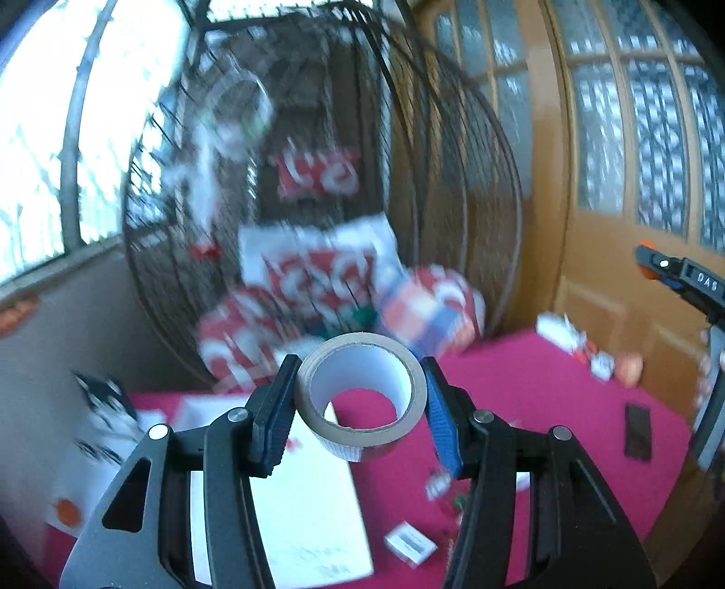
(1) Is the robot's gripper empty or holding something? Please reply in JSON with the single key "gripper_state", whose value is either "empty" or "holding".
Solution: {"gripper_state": "holding"}
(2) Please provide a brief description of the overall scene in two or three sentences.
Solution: The photo shows an indoor space with a bright pink surface in front of a rounded, cage-like wire structure containing red, white and plaid cushions. Bright windows are on the left, and wooden panelling with patterned glass panes is on the right. Various small items lie on the pink surface, and a gripper is visible in the foreground.
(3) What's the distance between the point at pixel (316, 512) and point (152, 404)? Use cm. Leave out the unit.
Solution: 37.3
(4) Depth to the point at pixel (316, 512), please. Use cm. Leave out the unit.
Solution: 27.3
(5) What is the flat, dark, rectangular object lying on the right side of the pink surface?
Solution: It appears to be a mobile phone.
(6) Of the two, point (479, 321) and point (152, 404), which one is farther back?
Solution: point (479, 321)
